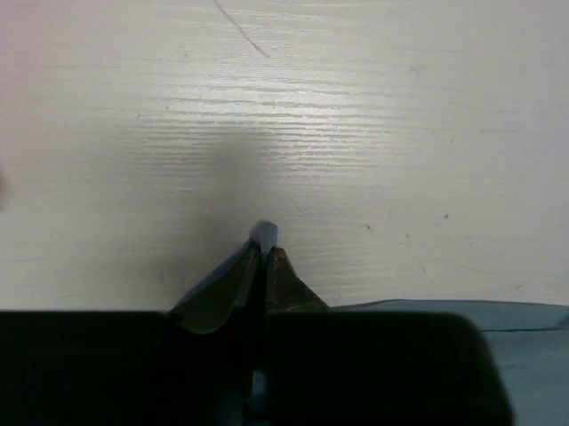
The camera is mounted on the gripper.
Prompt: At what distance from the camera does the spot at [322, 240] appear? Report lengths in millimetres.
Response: 155 mm

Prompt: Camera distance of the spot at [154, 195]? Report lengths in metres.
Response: 0.144 m

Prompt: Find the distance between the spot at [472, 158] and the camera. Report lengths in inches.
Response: 6.1 in

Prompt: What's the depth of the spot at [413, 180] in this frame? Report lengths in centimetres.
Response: 15.5 cm

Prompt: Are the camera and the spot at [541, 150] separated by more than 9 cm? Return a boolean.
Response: True

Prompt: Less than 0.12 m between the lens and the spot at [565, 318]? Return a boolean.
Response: False

